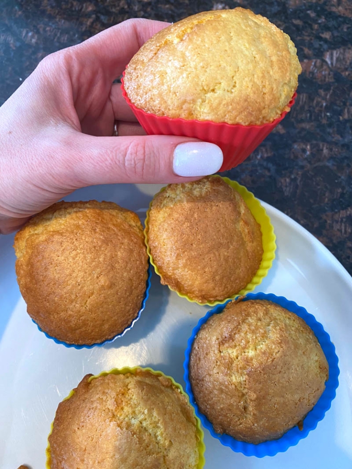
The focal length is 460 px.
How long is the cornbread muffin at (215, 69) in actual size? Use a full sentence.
In the real world, the longest dimension of the cornbread muffin at (215, 69) is about 6.7 cm.
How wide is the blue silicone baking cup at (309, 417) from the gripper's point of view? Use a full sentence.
Edge to edge, the blue silicone baking cup at (309, 417) spans 7.1 cm.
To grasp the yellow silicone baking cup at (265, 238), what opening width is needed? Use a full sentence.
The yellow silicone baking cup at (265, 238) is roughly 6.6 cm across.
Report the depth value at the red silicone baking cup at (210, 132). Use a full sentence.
The distance between the lens and the red silicone baking cup at (210, 132) is 17.9 cm.
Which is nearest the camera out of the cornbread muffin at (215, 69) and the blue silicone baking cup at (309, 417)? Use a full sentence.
Between the blue silicone baking cup at (309, 417) and the cornbread muffin at (215, 69), the nearer to the camera turns out to be the cornbread muffin.
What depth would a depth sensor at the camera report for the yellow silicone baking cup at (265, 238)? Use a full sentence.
Measured from the camera, the yellow silicone baking cup at (265, 238) is 24.3 cm away.
